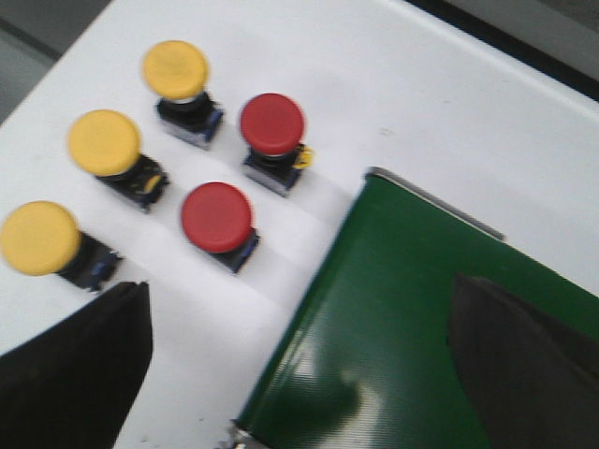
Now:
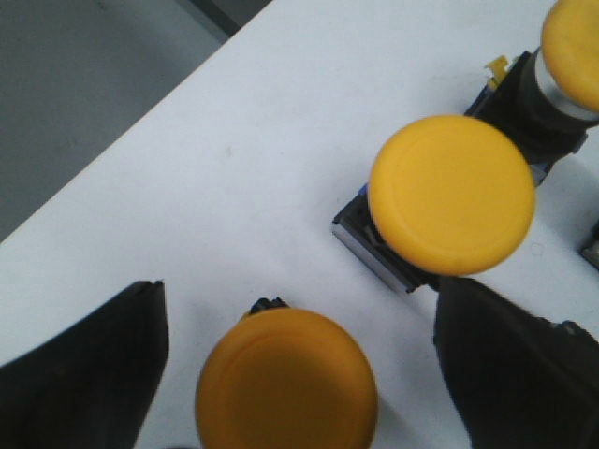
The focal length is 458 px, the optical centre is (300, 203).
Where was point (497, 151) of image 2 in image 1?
[122, 120]
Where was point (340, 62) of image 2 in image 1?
[102, 95]
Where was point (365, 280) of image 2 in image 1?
[129, 211]
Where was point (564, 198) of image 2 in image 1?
[238, 148]
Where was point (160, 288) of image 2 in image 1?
on the gripper
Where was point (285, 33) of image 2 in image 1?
[67, 84]
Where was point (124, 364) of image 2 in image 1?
on the gripper
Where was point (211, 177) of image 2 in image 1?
[30, 172]
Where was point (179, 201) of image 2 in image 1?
[11, 189]
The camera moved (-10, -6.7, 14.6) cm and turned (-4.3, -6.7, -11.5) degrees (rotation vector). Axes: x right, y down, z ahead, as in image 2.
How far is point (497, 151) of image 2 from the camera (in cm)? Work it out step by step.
In image 1: (122, 120)
Lens distortion: small
Corrected for the turn = (122, 120) rotated by (4.3, 6.7, 11.5) degrees = (201, 59)
Shift in x = 201 − 497 = -296 px
Pixels from centre = 201 − 300 = -99 px
Depth = (focal length × move right − pixels from centre × move ahead) ÷ shift = (458 × (-10) − (-99) × 14.6) ÷ (-296) = (-4580 − (-1445.4)) ÷ (-296) = -3134.6 ÷ (-296) = 10.6 cm
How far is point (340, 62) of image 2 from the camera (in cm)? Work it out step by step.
In image 1: (102, 95)
Lens distortion: small
Corrected for the turn = (102, 95) rotated by (4.3, 6.7, 11.5) degrees = (187, 31)
Shift in x = 187 − 340 = -153 px
Pixels from centre = 187 − 300 = -113 px
Depth = (focal length × move right − pixels from centre × move ahead) ÷ shift = (458 × (-10) − (-113) × 14.6) ÷ (-153) = (-4580 − (-1649.8)) ÷ (-153) = -2930.2 ÷ (-153) = 19.2 cm
